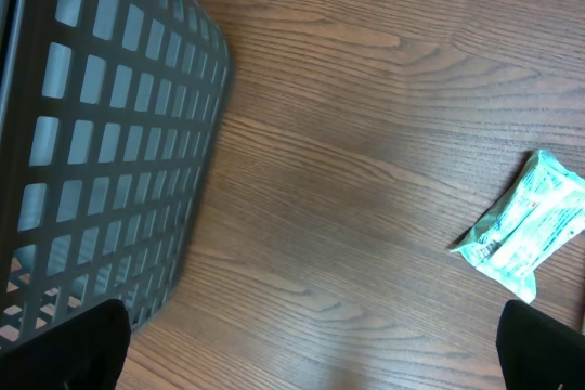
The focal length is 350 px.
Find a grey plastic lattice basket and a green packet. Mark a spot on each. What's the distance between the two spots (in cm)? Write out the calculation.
Grey plastic lattice basket: at (106, 87), depth ≈ 20.5 cm
Green packet: at (551, 204), depth ≈ 30.9 cm
Gap across the image ≈ 34.2 cm
Depth gap = 30.9 − 20.5 = 10.4 cm
Straight-line distance = √(gap across the image² + depth gap²) = √(34.2² + 10.4²) = 35.7 cm
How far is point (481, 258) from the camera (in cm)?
33.6
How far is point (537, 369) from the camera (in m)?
0.074
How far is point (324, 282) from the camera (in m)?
0.397
